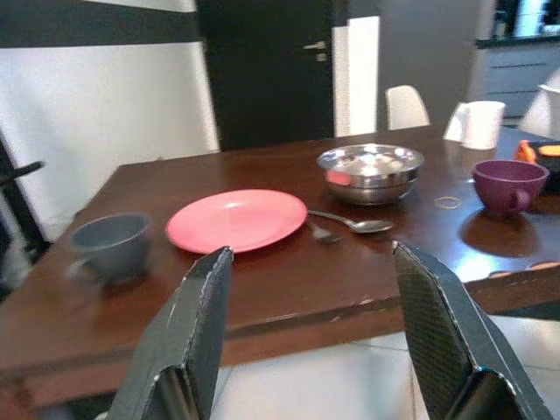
Prompt: Can you tell how far the desk at x=289, y=289 is from the camera?
Response: 0.416 metres

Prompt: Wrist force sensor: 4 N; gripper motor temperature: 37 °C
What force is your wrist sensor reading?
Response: 4 N

Prompt: Estimate the distance from the camera to the point at x=120, y=318.
Response: 0.390 metres

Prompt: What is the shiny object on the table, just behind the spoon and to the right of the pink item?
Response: A metal bowl.

Prompt: The spot at x=482, y=123 vs the mug at x=507, y=185: how much deeper into the scene is the first?
Response: 0.303 metres

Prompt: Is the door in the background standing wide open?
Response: No, the door in the background is shut.

Prompt: What's the distance from my viewpoint to the point at x=374, y=199?
Response: 0.553 metres

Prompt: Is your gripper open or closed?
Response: Your gripper is open, with its two fingers spread apart.

